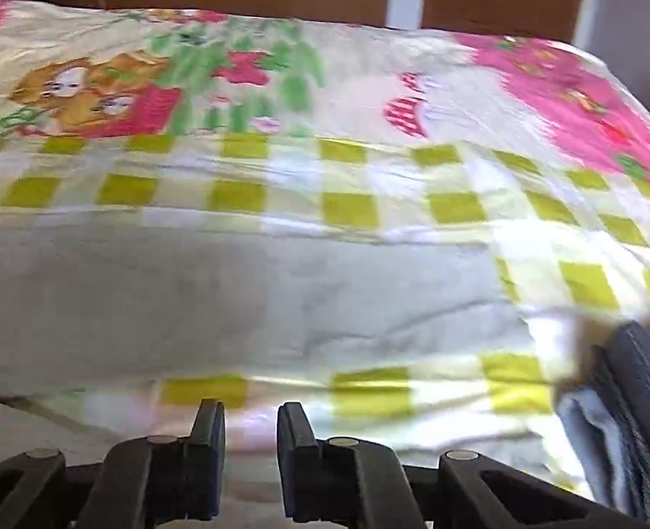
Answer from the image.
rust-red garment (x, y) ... Not in this picture.
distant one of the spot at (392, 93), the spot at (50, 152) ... spot at (392, 93)
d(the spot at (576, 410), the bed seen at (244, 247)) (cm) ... 30.4
